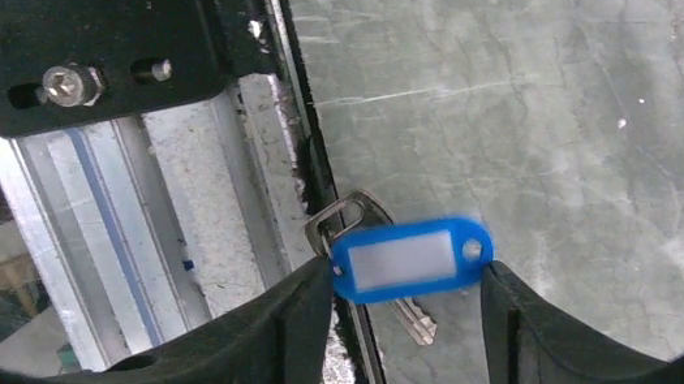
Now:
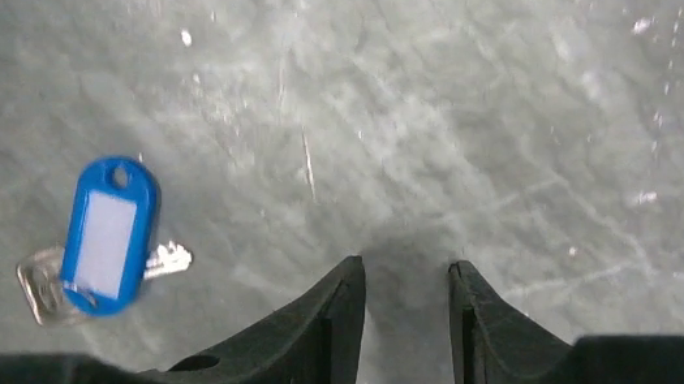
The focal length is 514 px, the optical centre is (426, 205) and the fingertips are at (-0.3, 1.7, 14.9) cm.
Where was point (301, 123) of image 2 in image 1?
out of view
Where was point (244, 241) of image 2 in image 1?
out of view
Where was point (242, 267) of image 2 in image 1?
[678, 241]
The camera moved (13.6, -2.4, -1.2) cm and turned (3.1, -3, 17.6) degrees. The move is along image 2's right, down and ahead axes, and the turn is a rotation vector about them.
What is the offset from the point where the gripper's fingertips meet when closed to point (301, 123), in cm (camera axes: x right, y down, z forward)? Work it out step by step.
In image 1: out of view, so can't triangulate
Depth by eye ≈ 14.3 cm
Right of the camera = (x - centre x) * depth / focal length = (301 - 426) * 14.3 / 514 = -3.5 cm
Down from the camera = (y - centre y) * depth / focal length = (123 - 205) * 14.3 / 514 = -2.3 cm
Offset = (right, down, depth) - fingertips = (-3.5, -2.3, 14.3) - (-0.3, 1.7, 14.9) = (-3.2, -4.0, -0.6) cm
Between the fingers? no
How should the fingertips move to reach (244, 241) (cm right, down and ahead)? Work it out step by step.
In image 1: out of view, so can't triangulate
Depth by eye ≈ 15.2 cm
Right of the camera = (x - centre x) * depth / focal length = (244 - 426) * 15.2 / 514 = -5.4 cm
Down from the camera = (y - centre y) * depth / focal length = (241 - 205) * 15.2 / 514 = 1.1 cm
Offset = (right, down, depth) - fingertips = (-5.4, 1.1, 15.2) - (-0.3, 1.7, 14.9) = (-5.1, -0.6, 0.3) cm
Between the fingers? no
